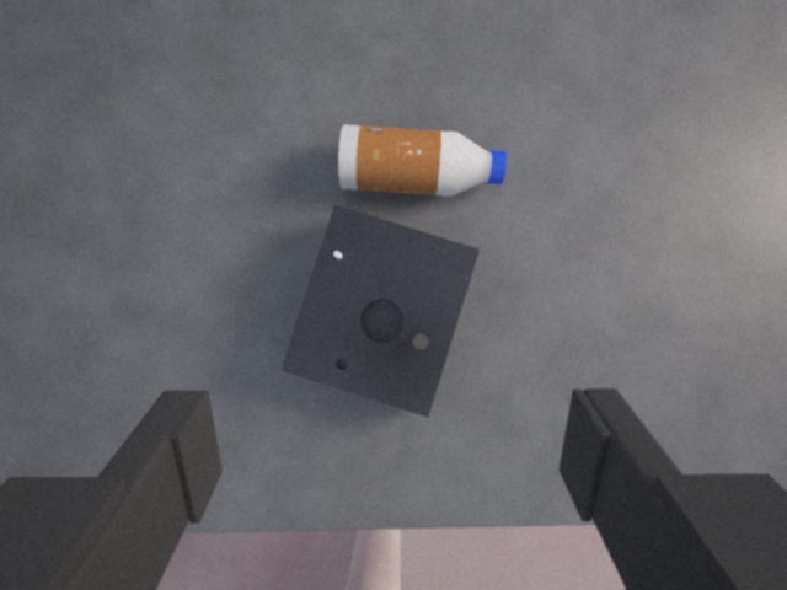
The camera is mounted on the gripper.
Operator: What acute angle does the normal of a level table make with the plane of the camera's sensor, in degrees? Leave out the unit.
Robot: 87
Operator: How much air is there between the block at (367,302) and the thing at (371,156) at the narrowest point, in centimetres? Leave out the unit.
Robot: 2
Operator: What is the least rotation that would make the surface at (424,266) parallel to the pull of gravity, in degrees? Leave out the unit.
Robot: 90
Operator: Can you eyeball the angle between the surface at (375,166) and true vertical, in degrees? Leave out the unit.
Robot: 59
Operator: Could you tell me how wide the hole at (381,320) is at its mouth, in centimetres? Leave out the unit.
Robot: 4
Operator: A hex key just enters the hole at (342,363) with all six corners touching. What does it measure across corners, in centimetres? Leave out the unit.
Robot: 1
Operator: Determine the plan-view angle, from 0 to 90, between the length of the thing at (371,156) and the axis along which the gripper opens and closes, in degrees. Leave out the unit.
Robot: 4
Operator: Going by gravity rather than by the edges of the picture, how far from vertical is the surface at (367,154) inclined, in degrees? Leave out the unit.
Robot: 79
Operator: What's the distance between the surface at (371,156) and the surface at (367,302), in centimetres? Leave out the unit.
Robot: 13
